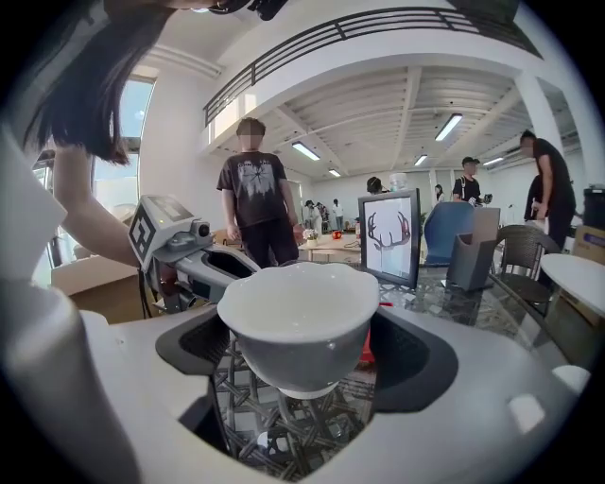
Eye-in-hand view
The image puts the spot at (198, 180) at a depth of 8.1ft.
From the look of it, the spot at (311, 121) is 7.5ft from the camera.
From the spot at (389, 269) to the spot at (342, 152) it is 14.6ft.
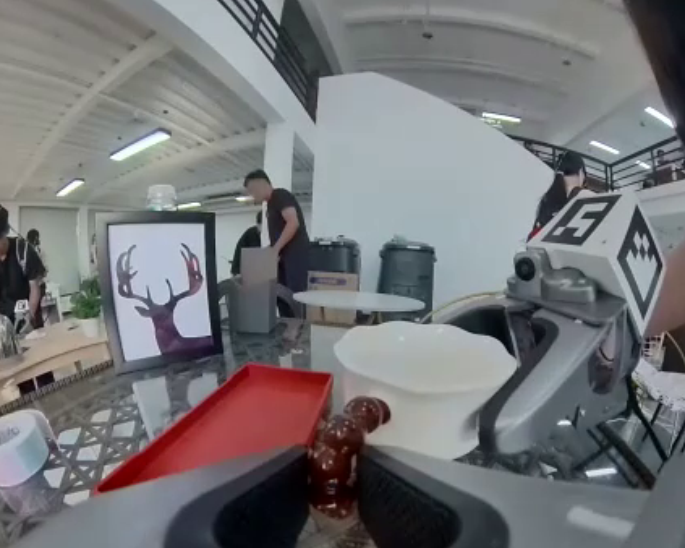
The image puts the red tray at (222, 425) at a depth of 0.5ft.
From the look of it, the spot at (366, 196) is 10.2ft from the camera.
From the red tray at (222, 425) to the spot at (410, 266) it is 7.9ft.
